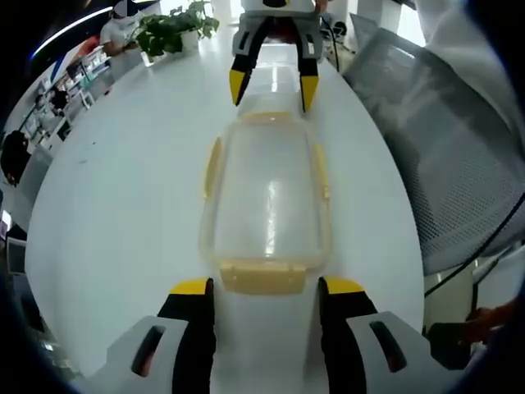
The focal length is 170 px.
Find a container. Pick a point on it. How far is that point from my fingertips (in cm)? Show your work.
Where the fingertips would meet: pixel (263, 265), depth ≈ 12.4 cm
Container: pixel (267, 235), depth ≈ 14.4 cm
Ahead = object depth - fingertip depth = 14.4 - 12.4 = 2.0 cm
Right of the fingertips ≈ 0.2 cm
Down from the fingertips ≈ -1.8 cm
Total distance = sqrt(ahead^2 + right^2 + down^2) = sqrt(2.0^2 + 0.2^2 + (-1.8)^2) = 2.7 cm
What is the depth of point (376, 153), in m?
0.187
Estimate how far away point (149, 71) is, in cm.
48.5
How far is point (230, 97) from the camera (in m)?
0.255
